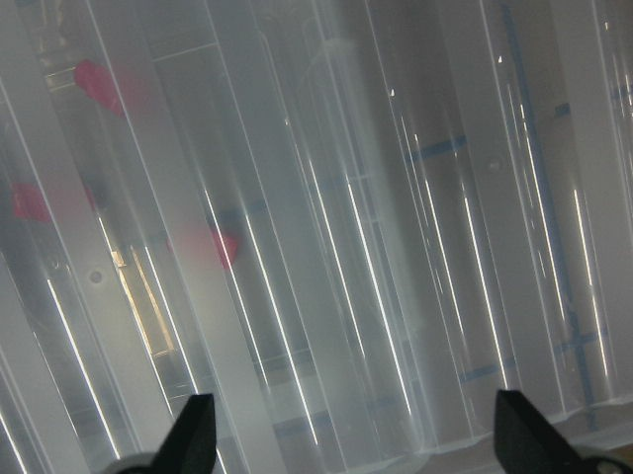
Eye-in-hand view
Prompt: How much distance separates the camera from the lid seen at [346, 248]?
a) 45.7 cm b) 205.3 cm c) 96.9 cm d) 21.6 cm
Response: a

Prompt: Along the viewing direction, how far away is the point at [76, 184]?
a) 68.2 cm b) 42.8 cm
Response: b

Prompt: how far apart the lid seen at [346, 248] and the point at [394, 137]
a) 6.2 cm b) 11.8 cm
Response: b

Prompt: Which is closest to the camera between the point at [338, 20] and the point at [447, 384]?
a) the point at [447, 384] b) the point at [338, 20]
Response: b

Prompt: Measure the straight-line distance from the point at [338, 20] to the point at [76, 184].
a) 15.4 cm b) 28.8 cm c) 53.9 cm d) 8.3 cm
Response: b

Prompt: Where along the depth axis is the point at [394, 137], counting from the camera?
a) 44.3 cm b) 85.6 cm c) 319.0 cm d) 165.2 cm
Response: a

